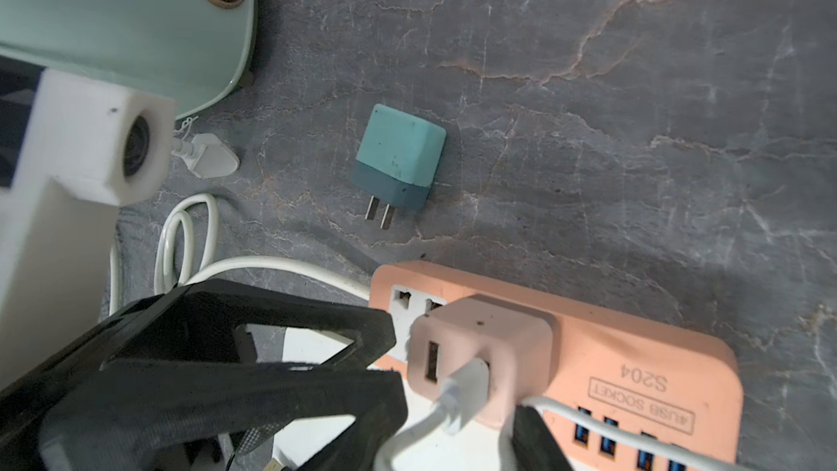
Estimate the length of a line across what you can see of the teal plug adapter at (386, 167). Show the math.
True span ≈ 4.5 cm
Edges: (356, 157), (432, 183)
Apparent span = √((432 − 356)² + (183 − 157)²) = 80 px
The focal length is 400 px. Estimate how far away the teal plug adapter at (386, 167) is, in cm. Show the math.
Depth = focal length × true span / apparent span = 400 × 4.5 / 80 = 22.5 cm
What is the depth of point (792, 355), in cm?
14.4
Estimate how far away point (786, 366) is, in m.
0.144
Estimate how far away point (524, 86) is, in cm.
20.5
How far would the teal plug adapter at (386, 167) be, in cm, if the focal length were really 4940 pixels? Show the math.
Depth = focal length × true span / apparent span = 4940 × 4.5 / 80 = 277.9 cm
